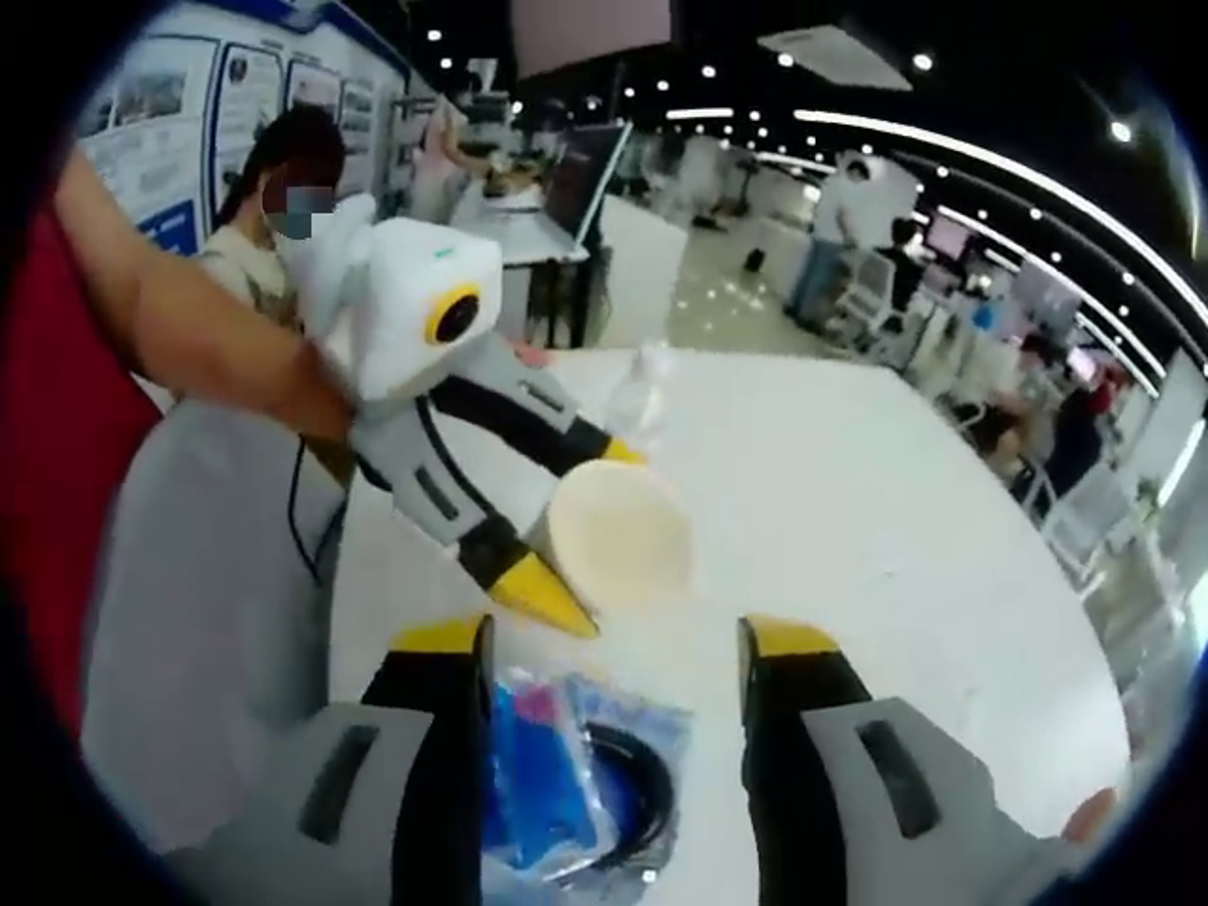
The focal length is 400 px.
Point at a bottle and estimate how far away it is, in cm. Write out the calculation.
Position in the image: (635, 406)
Edge pixels: (613, 390), (663, 400)
Size in the image = sqrt((663 - 613)^2 + (400 - 390)^2) = 51 px
True size ≈ 4.2 cm
Depth = focal length * true size / size in the image = 400 * 4.2 / 51 = 32.9 cm
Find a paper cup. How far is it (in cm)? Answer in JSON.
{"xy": [614, 529], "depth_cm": 16.5}
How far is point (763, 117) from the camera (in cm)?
368.9
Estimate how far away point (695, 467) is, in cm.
48.1
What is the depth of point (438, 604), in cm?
29.5
